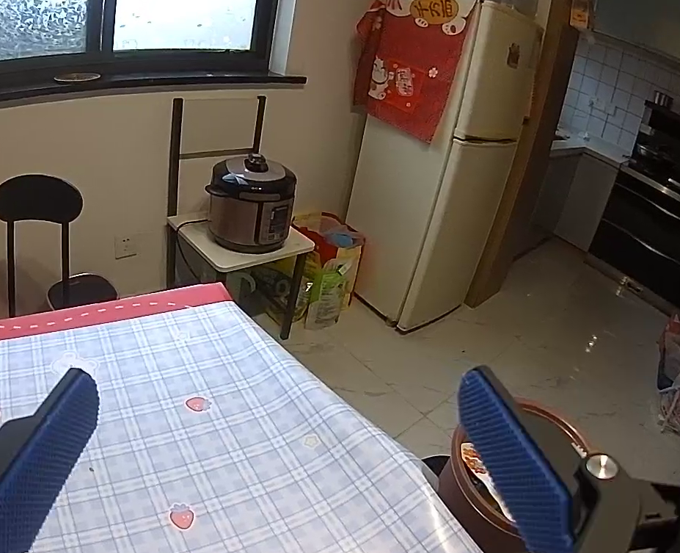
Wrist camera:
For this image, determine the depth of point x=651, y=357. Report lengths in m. 2.160 meters.
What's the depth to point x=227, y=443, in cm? That's 48.7 centimeters.
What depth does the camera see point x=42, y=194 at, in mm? 882 millimeters or so.
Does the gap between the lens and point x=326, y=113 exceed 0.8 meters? yes
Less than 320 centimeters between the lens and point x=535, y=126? yes
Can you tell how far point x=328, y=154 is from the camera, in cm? The camera is 194.2 centimeters from point x=328, y=154.
